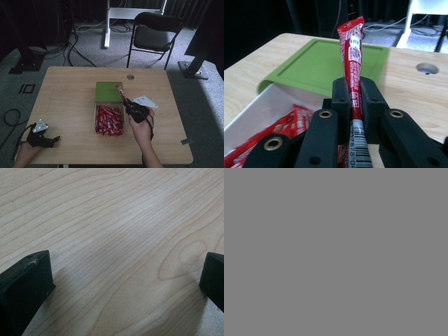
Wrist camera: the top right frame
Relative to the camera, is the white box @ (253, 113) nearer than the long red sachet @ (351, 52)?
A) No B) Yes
A

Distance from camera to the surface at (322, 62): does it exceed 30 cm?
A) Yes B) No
B

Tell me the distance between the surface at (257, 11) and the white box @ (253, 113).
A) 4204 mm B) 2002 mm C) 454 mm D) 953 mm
D

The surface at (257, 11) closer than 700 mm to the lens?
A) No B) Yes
A

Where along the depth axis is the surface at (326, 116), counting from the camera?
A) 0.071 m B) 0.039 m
A

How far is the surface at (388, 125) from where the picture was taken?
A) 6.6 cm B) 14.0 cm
A

